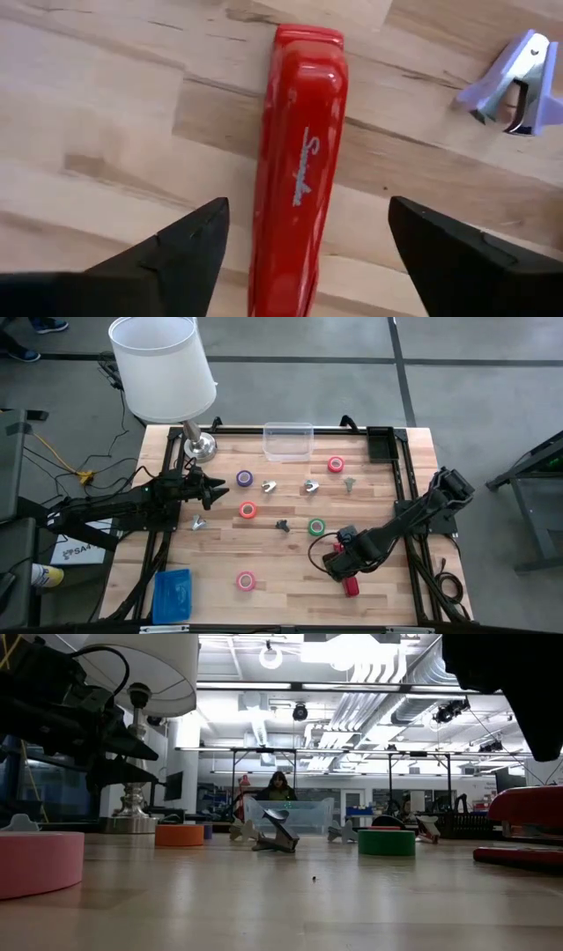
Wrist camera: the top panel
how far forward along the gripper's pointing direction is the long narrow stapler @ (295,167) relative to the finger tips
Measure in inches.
0.6 in.
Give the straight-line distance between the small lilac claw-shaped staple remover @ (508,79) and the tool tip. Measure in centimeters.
13.6 cm.
